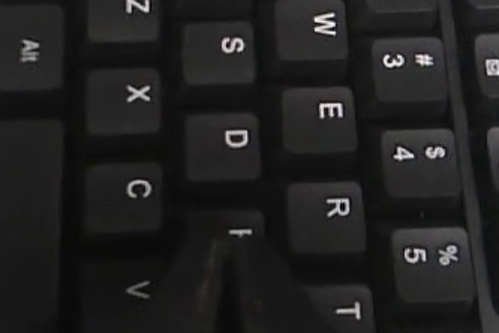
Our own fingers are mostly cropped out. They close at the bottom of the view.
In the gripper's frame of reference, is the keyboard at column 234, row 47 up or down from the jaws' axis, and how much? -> 0.036 m up.
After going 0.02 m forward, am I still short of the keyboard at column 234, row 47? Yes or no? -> Yes.
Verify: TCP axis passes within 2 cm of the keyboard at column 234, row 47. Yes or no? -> No.
